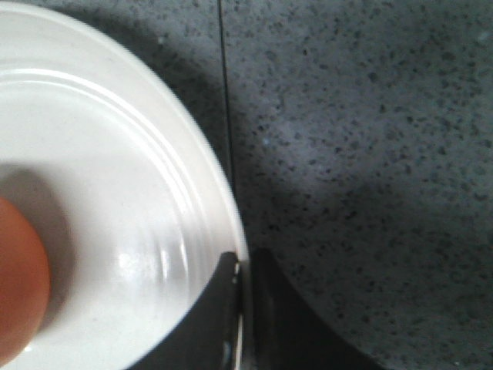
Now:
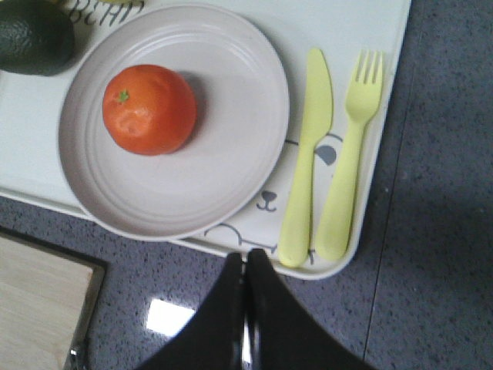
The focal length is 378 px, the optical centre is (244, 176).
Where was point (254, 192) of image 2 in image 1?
out of view
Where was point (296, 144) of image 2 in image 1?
out of view
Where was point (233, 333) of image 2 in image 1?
on the gripper
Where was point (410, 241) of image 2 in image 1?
out of view
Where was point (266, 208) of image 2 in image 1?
out of view
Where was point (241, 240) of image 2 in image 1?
out of view
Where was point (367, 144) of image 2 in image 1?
out of view
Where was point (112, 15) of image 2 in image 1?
out of view
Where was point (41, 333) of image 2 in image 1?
out of view
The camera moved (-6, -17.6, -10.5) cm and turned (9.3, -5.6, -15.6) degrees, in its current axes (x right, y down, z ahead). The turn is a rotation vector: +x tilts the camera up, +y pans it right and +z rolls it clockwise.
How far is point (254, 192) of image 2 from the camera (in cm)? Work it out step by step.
Match in image 1: out of view, so can't triangulate
Depth by eye ≈ 27.7 cm
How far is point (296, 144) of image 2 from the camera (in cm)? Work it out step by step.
Match in image 1: out of view, so can't triangulate
Depth by eye ≈ 29.5 cm
